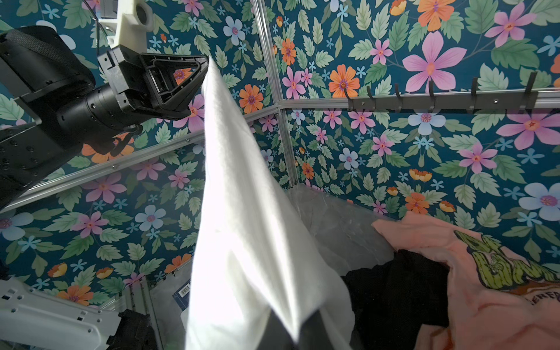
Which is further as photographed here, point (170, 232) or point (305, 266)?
point (170, 232)

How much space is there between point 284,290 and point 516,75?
0.590 meters

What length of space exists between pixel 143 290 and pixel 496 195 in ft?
3.505

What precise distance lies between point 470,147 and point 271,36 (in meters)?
0.763

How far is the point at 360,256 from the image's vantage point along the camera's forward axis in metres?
0.604

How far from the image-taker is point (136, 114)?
236 millimetres

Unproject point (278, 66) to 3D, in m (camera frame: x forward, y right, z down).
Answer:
(0.835, -0.060, -0.408)

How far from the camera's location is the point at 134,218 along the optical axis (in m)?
0.653

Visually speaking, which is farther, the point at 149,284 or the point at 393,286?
the point at 149,284

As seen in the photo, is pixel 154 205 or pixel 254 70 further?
pixel 254 70

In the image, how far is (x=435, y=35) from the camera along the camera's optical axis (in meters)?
0.447

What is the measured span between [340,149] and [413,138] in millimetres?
263

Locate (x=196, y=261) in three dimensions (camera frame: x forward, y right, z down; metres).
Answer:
(0.095, -0.047, 0.042)

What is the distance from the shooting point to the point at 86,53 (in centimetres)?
51.5

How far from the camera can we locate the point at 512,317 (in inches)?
13.72

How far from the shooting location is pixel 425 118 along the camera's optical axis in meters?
0.536

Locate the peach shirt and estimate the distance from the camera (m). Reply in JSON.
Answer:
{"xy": [485, 288], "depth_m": 0.393}

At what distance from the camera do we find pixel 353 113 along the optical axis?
2.242 ft
